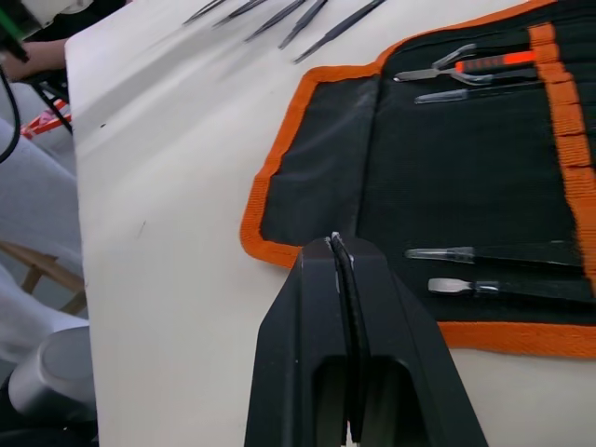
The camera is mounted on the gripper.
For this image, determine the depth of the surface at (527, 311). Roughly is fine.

Looks like 0.12 m.

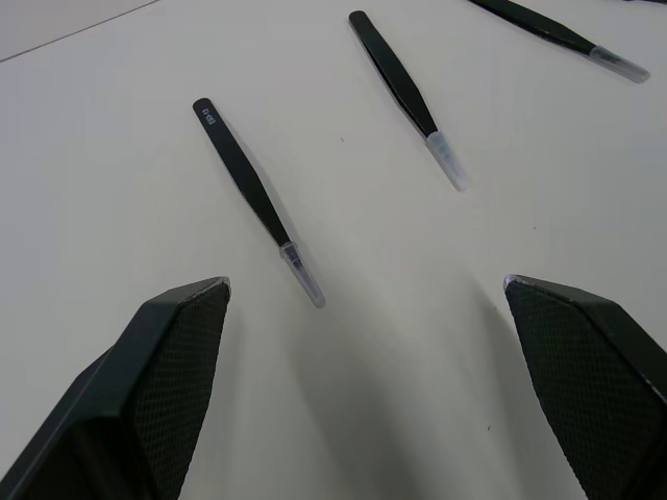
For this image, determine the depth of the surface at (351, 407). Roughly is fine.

Looks like 0.11 m.

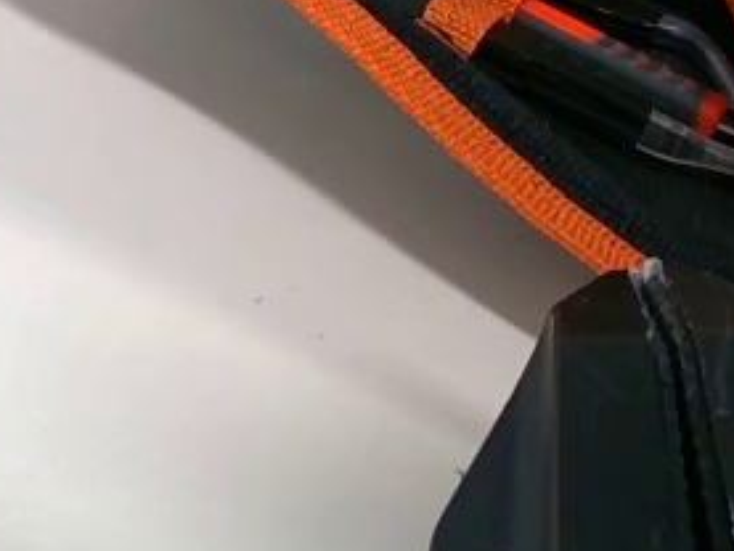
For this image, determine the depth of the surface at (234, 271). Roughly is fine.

Looks like 0.16 m.

